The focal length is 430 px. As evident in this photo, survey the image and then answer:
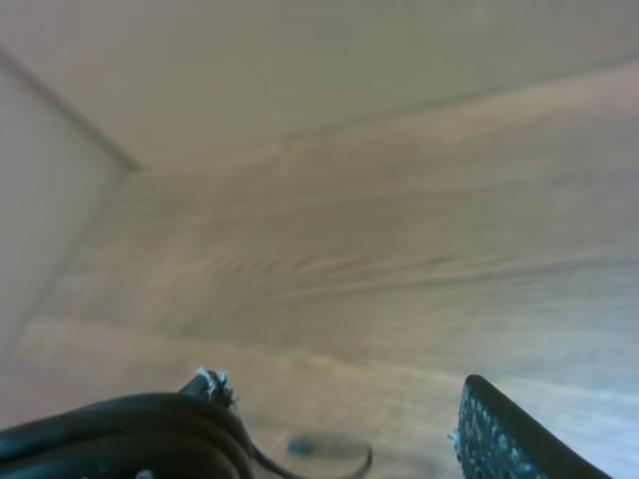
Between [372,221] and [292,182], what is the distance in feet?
0.61

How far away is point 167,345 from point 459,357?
412 mm

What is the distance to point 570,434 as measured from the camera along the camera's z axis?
11.87 inches

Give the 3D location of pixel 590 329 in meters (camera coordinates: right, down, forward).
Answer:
(0.218, 0.073, 0.330)

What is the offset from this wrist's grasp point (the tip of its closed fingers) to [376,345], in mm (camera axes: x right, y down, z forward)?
(50, 72, 338)

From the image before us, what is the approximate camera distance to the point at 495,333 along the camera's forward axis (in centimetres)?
37.2

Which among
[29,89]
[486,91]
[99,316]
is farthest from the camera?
[29,89]

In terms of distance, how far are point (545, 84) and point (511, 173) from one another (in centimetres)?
13.9

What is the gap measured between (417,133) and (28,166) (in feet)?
2.63

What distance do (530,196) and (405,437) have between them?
0.868 ft

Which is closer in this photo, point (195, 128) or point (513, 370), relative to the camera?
point (513, 370)

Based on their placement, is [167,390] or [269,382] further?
[167,390]

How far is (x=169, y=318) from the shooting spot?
64.7 centimetres

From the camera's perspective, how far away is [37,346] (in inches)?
32.17

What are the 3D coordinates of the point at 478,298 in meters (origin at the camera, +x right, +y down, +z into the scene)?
(0.151, 0.056, 0.399)

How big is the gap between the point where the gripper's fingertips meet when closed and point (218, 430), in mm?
29

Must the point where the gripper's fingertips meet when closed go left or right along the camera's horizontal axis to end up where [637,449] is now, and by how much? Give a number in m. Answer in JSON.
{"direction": "right", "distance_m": 0.208}

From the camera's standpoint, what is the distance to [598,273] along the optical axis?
1.148 feet

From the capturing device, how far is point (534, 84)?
508mm

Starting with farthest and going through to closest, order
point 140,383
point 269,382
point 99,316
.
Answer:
1. point 99,316
2. point 140,383
3. point 269,382

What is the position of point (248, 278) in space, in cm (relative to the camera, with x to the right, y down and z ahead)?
(-9.6, 5.3, 60.0)

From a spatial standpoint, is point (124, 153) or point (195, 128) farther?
point (124, 153)

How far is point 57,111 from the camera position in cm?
95.5

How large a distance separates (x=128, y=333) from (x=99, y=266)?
243mm

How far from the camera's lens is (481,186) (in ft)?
1.53

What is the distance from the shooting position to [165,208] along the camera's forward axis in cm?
85.1

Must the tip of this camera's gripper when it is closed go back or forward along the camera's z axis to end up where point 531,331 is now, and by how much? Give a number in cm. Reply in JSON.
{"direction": "forward", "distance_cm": 26.0}
